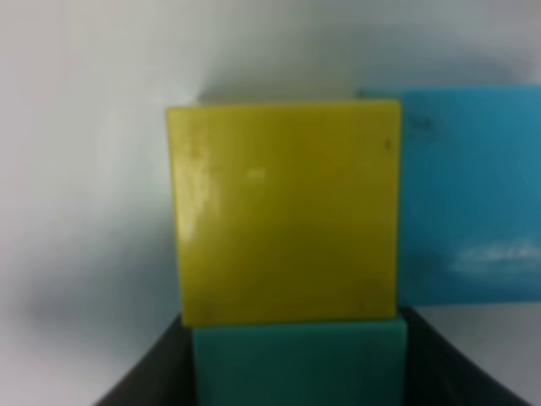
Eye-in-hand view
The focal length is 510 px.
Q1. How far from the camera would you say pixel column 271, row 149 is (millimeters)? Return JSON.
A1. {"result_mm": 90}

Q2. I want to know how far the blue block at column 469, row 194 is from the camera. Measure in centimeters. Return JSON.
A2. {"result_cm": 9}

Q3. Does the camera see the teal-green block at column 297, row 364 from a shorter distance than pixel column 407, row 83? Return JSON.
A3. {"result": true}

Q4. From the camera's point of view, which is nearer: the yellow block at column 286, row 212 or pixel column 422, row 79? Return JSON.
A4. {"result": "yellow block at column 286, row 212"}

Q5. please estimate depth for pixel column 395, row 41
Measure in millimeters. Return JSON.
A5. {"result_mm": 123}

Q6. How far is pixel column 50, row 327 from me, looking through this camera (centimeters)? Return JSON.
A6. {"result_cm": 13}

